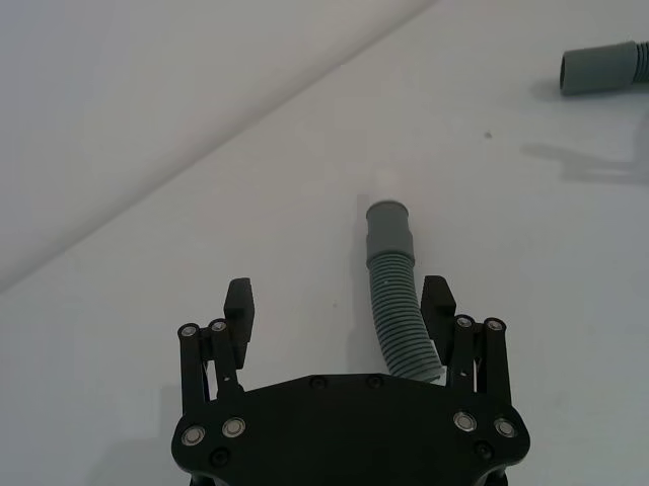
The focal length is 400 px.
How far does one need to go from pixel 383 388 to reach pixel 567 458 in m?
0.096

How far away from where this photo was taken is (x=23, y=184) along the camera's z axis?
0.823ft

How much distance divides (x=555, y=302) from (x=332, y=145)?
165 mm

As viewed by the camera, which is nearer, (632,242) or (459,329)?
(459,329)

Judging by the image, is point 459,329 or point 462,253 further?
point 462,253

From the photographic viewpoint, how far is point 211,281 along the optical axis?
8.81 inches

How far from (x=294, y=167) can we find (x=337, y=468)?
0.207 metres

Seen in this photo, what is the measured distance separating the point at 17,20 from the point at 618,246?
1.071ft

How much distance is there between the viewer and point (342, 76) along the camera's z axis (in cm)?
31.9

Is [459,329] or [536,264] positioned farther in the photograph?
[536,264]

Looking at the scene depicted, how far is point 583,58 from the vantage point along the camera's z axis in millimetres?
262

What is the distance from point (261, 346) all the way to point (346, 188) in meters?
0.109

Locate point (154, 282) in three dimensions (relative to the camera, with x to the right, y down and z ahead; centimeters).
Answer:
(-9.8, 2.2, 23.0)

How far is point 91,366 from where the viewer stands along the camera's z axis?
20.4 centimetres

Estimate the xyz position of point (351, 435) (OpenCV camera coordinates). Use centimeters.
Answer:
(0.7, 4.6, 9.5)

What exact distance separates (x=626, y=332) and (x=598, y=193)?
8.2cm

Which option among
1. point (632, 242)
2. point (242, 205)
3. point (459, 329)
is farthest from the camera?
point (242, 205)

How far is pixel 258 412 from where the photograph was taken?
0.103 meters

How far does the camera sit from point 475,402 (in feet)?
0.341

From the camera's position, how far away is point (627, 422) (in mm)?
154

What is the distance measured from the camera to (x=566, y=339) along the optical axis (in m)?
0.174

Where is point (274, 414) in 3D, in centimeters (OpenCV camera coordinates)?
(-1.3, 4.4, 10.2)

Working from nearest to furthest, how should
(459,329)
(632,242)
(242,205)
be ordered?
1. (459,329)
2. (632,242)
3. (242,205)
